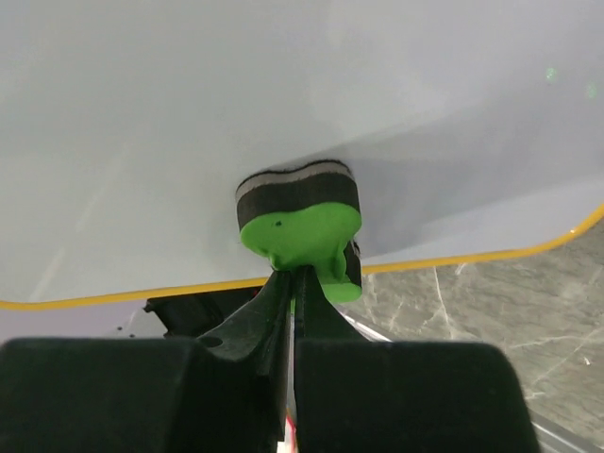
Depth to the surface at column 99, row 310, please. 0.442 meters
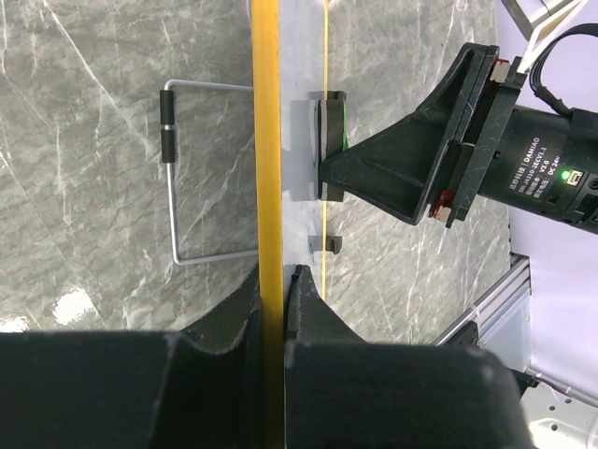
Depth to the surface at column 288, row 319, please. 0.087 meters
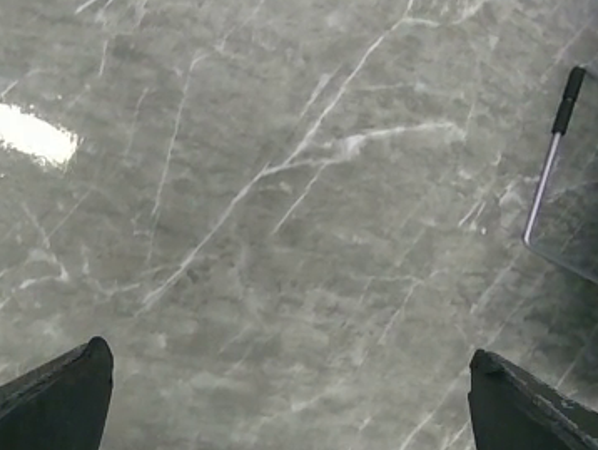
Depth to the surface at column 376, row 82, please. 0.436 meters
